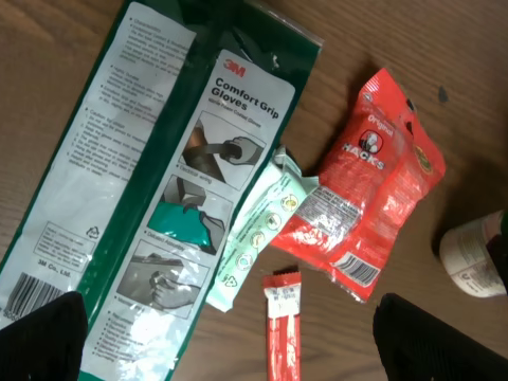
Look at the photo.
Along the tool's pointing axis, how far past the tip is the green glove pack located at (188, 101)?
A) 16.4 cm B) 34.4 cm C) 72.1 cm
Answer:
A
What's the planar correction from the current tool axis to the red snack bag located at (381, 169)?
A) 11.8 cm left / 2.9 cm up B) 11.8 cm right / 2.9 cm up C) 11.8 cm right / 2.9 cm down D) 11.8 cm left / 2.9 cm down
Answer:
C
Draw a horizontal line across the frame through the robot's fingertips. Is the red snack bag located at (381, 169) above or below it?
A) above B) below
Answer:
A
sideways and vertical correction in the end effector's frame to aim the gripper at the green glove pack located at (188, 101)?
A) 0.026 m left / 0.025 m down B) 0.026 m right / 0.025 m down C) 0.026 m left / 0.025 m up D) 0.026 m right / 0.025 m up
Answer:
C
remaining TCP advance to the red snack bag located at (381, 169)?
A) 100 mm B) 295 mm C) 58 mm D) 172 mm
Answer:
D
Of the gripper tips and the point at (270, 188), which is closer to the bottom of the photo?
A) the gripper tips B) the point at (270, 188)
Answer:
A
